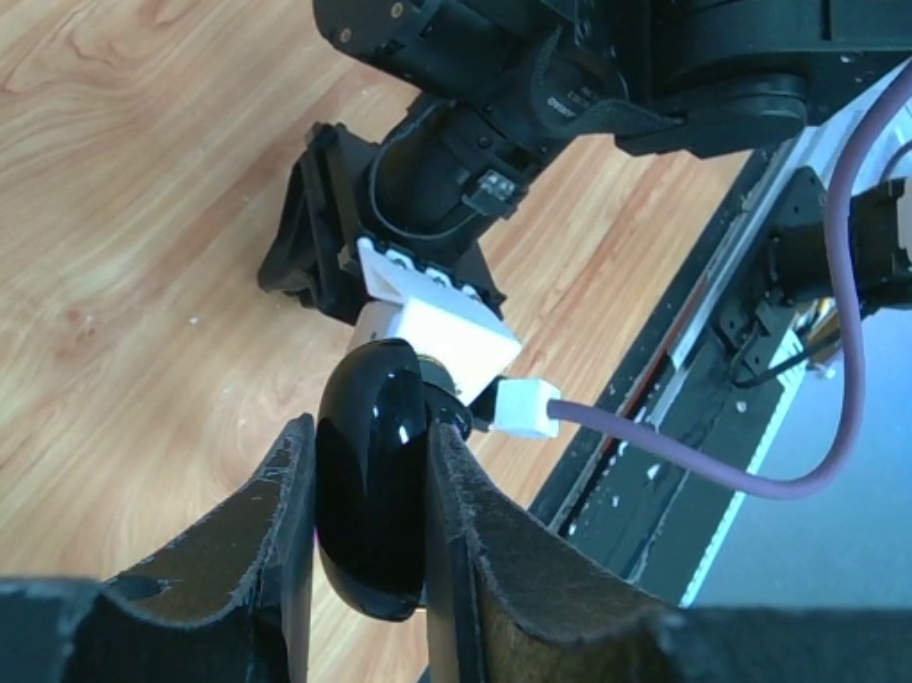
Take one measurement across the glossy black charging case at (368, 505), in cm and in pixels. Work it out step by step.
Real span ≈ 4.7 cm
Opposite edges: (343, 600), (412, 349)
Span in pixels = √((412 − 343)² + (600 − 349)²) = 260 px
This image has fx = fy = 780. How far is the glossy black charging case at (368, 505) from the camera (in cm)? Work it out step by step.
Depth = focal length × real span / span in pixels = 780 × 4.7 / 260 = 14.1 cm
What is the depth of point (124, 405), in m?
0.38
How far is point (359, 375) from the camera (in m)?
0.14
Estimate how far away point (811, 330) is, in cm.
67.0
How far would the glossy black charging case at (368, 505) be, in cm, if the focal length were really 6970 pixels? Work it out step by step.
Depth = focal length × real span / span in pixels = 6970 × 4.7 / 260 = 126.0 cm
